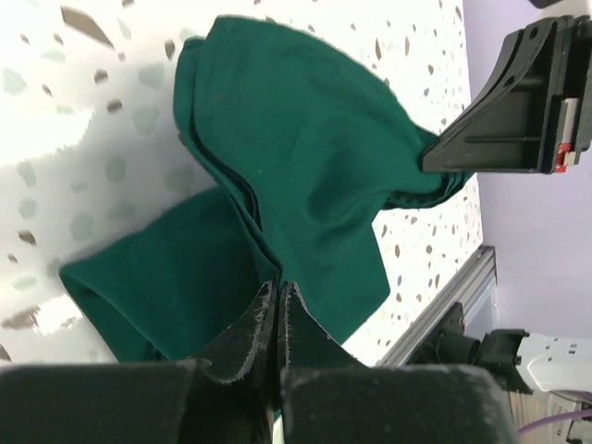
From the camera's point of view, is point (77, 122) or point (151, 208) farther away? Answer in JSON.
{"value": "point (151, 208)"}
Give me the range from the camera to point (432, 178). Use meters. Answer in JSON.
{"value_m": 0.272}
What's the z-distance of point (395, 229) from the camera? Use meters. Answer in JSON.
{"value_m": 0.513}
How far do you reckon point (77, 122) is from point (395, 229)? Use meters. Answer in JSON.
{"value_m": 0.403}
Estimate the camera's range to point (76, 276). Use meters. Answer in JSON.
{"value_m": 0.229}
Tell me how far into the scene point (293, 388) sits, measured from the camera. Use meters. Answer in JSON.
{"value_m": 0.033}
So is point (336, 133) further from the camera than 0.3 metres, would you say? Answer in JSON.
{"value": false}
